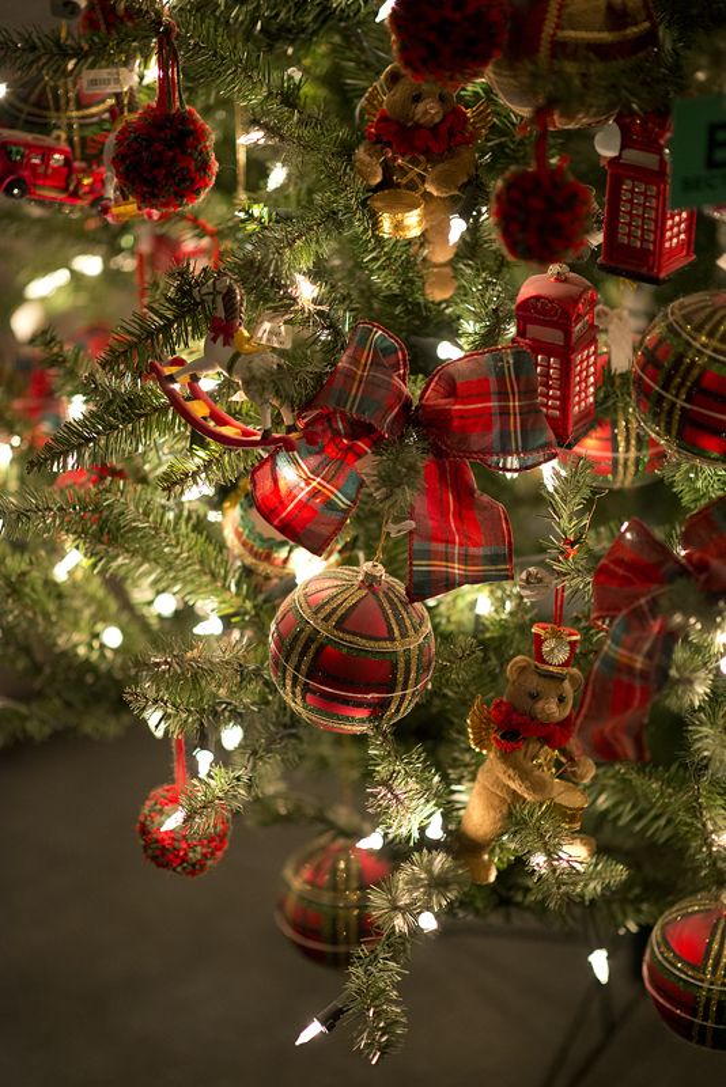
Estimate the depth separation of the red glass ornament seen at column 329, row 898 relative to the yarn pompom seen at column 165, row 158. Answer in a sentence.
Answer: The additional distance from the camera to the red glass ornament seen at column 329, row 898, beyond the yarn pompom seen at column 165, row 158, is 12.6in.
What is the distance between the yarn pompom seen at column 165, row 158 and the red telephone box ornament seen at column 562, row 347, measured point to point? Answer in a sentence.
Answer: In the real scene, the yarn pompom seen at column 165, row 158 and the red telephone box ornament seen at column 562, row 347 are separated by 8.1in, point to point.
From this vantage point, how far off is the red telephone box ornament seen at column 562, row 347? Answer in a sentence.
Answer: The distance from the camera to the red telephone box ornament seen at column 562, row 347 is 33.8in.
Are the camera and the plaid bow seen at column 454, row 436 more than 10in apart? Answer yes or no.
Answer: yes
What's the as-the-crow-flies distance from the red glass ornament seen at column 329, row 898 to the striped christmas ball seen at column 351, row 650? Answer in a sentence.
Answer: Measured point to point, the red glass ornament seen at column 329, row 898 and the striped christmas ball seen at column 351, row 650 are 13.3in apart.
